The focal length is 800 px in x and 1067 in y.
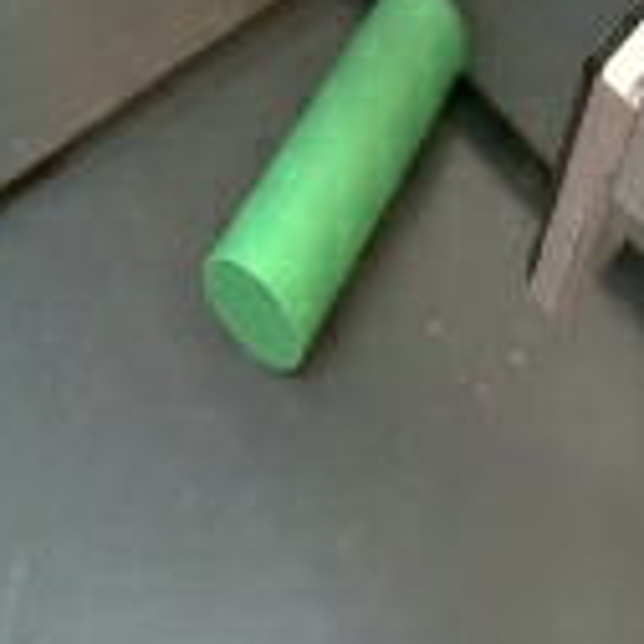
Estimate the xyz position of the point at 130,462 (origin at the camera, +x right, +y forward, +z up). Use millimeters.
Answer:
(-51, 217, -28)

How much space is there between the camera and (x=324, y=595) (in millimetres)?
201

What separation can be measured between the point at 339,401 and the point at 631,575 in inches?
3.17

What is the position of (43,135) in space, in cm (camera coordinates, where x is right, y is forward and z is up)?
(-9.0, 25.4, 4.5)

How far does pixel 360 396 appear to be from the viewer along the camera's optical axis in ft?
0.734

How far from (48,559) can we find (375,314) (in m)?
0.101

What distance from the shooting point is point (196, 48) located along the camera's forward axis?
0.894ft

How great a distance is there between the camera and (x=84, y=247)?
24.9 cm

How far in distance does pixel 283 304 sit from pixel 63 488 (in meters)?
0.070

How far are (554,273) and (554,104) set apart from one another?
0.124 meters

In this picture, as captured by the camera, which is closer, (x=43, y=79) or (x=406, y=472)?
(x=406, y=472)

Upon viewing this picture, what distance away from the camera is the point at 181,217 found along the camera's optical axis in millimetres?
253

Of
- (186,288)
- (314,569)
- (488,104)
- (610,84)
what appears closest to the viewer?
(610,84)

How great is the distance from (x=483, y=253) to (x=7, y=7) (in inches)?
6.24

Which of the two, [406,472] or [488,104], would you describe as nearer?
[406,472]

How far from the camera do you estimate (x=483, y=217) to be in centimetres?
24.9

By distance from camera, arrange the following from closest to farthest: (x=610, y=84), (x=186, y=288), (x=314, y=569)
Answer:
(x=610, y=84) < (x=314, y=569) < (x=186, y=288)

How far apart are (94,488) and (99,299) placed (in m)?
0.047

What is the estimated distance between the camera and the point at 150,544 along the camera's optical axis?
208mm

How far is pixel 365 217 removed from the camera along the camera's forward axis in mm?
226

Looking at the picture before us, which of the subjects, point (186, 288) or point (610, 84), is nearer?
point (610, 84)

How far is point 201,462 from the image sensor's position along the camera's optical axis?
21.7 cm

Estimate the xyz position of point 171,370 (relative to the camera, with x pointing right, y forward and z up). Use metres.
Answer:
(-0.043, 0.229, -0.010)
